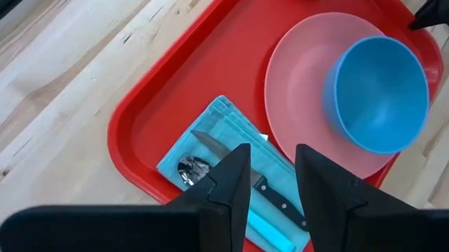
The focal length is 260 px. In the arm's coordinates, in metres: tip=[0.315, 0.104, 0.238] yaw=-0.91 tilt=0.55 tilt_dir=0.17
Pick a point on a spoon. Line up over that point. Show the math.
Spoon: at (194, 166)
Spot straight below the gripper: (214, 150)
Gap right in the image ≈ -0.024 m
Gap up in the image ≈ -0.019 m
Image right, in the arm's axes = (cos(yaw), sin(yaw)) = (cos(-0.91), sin(-0.91)) = (0.614, -0.790)
Image up, in the arm's axes = (-sin(yaw), cos(yaw)) = (0.790, 0.614)
Move = gap right · image right + gap up · image up = -0.024 · (0.614, -0.790) + (-0.019) · (0.790, 0.614) = (-0.030, 0.007) m
Target = tip + move = (0.315, 0.104) + (-0.030, 0.007) = (0.285, 0.111) m
Length of the move = √((-0.030)² + 0.007²) = 0.031 m
Lined up already (within 0.02 m)? 0.031 ≥ 0.02, so no
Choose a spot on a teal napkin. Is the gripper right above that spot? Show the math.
Teal napkin: at (221, 122)
Spot straight below the gripper: (214, 150)
Gap right in the image ≈ 0.008 m
Gap up in the image ≈ 0.037 m
Image right, in the arm's axes = (cos(yaw), sin(yaw)) = (cos(-0.91), sin(-0.91)) = (0.614, -0.790)
Image up, in the arm's axes = (-sin(yaw), cos(yaw)) = (0.790, 0.614)
Move = gap right · image right + gap up · image up = 0.008 · (0.614, -0.790) + 0.037 · (0.790, 0.614) = (0.034, 0.016) m
Target = tip + move = (0.315, 0.104) + (0.034, 0.016) = (0.349, 0.120) m
Length of the move = √(0.034² + 0.016²) = 0.038 m
Lined up (within 0.02 m)? 0.038 ≥ 0.02, so no
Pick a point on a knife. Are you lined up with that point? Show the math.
Knife: at (280, 202)
Spot straight below the gripper: (214, 150)
Gap right in the image ≈ 0.089 m
Gap up in the image ≈ -0.069 m
Image right, in the arm's axes = (cos(yaw), sin(yaw)) = (cos(-0.91), sin(-0.91)) = (0.614, -0.790)
Image up, in the arm's axes = (-sin(yaw), cos(yaw)) = (0.790, 0.614)
Move = gap right · image right + gap up · image up = 0.089 · (0.614, -0.790) + (-0.069) · (0.790, 0.614) = (0.000, -0.113) m
Target = tip + move = (0.315, 0.104) + (0.000, -0.113) = (0.315, -0.009) m
Length of the move = √(0.000² + (-0.113)²) = 0.113 m
Lined up (within 0.02 m)? 0.113 ≥ 0.02, so no
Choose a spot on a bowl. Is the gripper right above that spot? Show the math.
Bowl: at (374, 100)
Spot straight below the gripper: (214, 150)
Gap right in the image ≈ 0.244 m
Gap up in the image ≈ 0.074 m
Image right, in the arm's axes = (cos(yaw), sin(yaw)) = (cos(-0.91), sin(-0.91)) = (0.614, -0.790)
Image up, in the arm's axes = (-sin(yaw), cos(yaw)) = (0.790, 0.614)
Move = gap right · image right + gap up · image up = 0.244 · (0.614, -0.790) + 0.074 · (0.790, 0.614) = (0.208, -0.147) m
Target = tip + move = (0.315, 0.104) + (0.208, -0.147) = (0.523, -0.043) m
Length of the move = √(0.208² + (-0.147)²) = 0.255 m
Lined up (within 0.02 m)? 0.255 ≥ 0.02, so no
